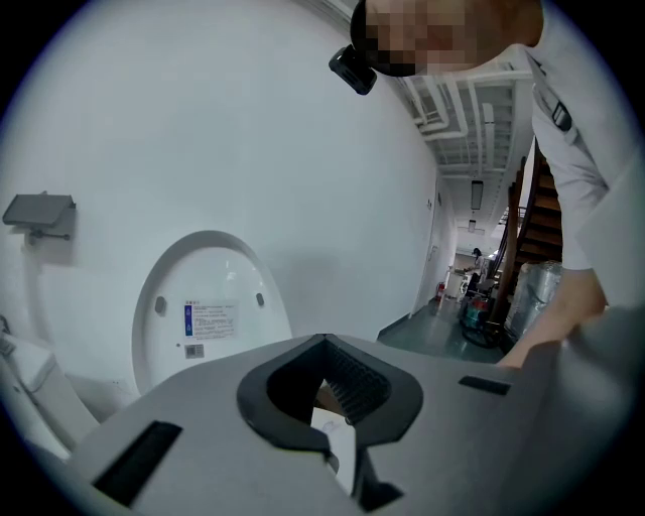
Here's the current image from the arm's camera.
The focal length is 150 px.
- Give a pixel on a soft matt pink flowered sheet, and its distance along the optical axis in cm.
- Not in view
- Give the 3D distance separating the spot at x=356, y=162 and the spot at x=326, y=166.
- 20.8cm
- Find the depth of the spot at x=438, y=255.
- 222.3cm
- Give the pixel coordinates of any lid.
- x=201, y=301
